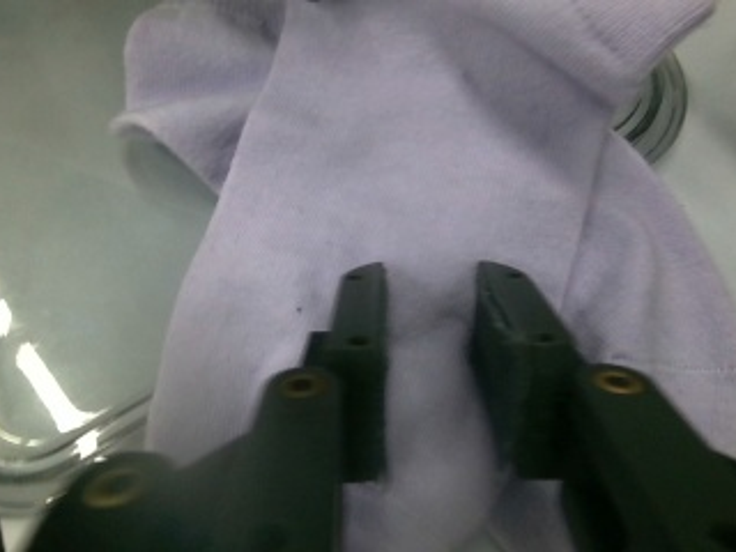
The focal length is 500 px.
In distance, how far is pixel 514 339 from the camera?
71 millimetres

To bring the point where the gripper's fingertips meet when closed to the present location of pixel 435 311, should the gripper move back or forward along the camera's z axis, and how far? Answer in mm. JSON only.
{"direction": "back", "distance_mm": 20}

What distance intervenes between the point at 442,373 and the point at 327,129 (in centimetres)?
5.6

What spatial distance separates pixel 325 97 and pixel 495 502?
8.6cm

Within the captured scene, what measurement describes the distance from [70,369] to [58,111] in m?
0.076

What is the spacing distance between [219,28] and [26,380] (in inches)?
3.77

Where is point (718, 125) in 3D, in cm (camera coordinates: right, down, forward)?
(9.0, -3.9, 12.3)

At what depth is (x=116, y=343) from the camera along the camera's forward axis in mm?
120

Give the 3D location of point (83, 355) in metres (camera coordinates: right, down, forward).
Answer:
(-0.067, 0.019, 0.120)

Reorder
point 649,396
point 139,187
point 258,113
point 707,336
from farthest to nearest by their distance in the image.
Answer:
point 139,187, point 258,113, point 707,336, point 649,396

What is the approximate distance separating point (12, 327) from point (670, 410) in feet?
0.457

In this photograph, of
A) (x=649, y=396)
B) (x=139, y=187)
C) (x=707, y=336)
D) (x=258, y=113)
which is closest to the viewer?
(x=649, y=396)

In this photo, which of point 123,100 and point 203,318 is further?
point 123,100

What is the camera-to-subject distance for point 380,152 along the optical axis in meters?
0.102

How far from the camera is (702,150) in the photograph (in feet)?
0.398

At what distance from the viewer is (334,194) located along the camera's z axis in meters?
0.101

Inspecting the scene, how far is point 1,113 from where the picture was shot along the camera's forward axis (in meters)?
0.147

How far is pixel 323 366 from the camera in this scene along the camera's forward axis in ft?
0.229

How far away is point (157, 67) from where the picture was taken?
0.122m

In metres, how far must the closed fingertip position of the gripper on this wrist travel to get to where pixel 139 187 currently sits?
0.082

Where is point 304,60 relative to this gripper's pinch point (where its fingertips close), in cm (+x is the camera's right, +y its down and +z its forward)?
(-2.7, -5.4, 0.0)

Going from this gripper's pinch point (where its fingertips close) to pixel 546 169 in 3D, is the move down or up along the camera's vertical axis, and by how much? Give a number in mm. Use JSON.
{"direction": "up", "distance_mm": 27}

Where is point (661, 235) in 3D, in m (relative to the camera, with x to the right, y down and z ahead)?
(0.055, -0.007, 0.090)

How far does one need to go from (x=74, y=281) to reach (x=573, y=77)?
0.400 feet

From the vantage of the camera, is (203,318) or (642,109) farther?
(642,109)

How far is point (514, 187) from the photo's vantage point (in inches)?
3.78
